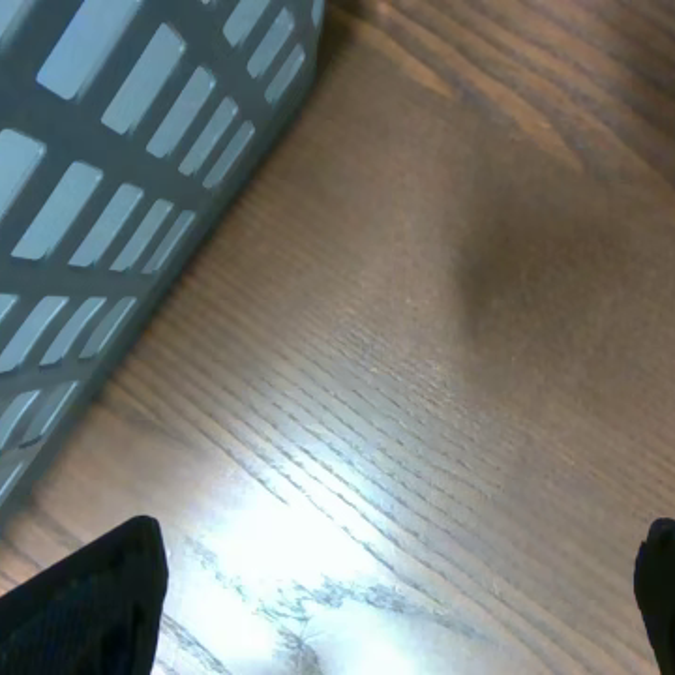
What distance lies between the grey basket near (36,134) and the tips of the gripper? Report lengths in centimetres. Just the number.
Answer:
10.5
